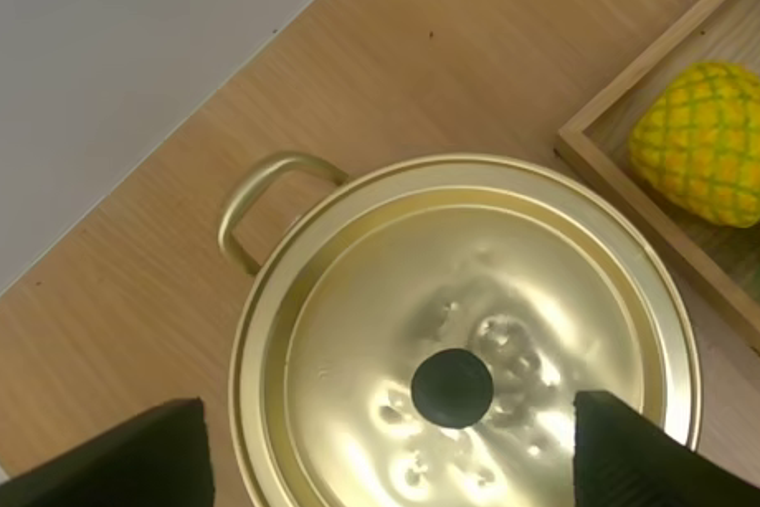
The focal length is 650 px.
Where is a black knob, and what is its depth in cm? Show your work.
Pixel: (453, 385)
Opposite edges: (451, 349), (451, 428)
Size in pixels = 428 - 349 = 79 px
Physical size ≈ 2.5 cm
Depth = focal length × physical size / size in pixels = 650 × 2.5 / 79 = 20.6 cm
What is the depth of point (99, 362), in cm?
32.6
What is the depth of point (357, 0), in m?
0.337
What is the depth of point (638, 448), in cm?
9.0
